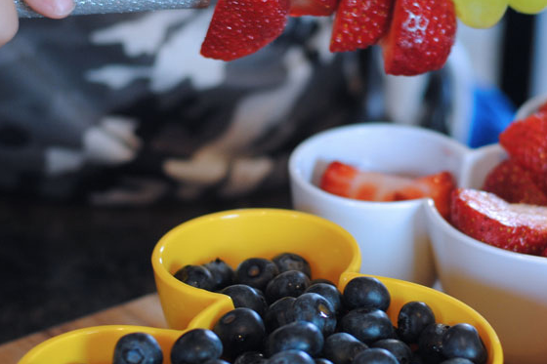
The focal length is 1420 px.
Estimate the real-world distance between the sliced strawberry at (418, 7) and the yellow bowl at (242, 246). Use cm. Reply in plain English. The segment joining the sliced strawberry at (418, 7) and the yellow bowl at (242, 246) has a length of 8 cm.
